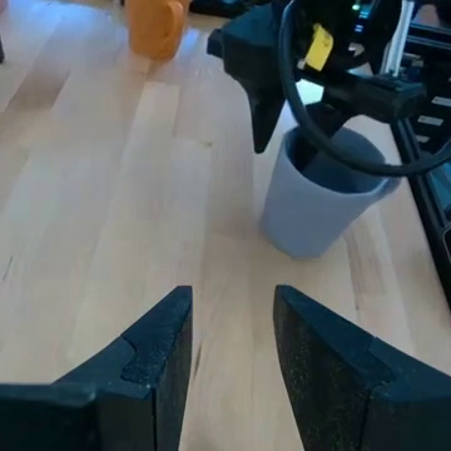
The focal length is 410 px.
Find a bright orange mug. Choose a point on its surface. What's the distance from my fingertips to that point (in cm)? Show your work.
Where the fingertips would meet: at (231, 300), depth ≈ 11.0 cm
Bright orange mug: at (160, 20), depth ≈ 51.4 cm
Ahead = object depth - fingertip depth = 51.4 - 11.0 = 40.4 cm
Right of the fingertips ≈ -5.2 cm
Down from the fingertips ≈ -28.6 cm
Straight-line distance = sqrt(ahead^2 + right^2 + down^2) = sqrt(40.4^2 + (-5.2)^2 + (-28.6)^2) = 49.8 cm
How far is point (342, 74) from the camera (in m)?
0.297
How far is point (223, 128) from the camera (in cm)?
49.3
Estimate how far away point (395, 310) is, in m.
0.373
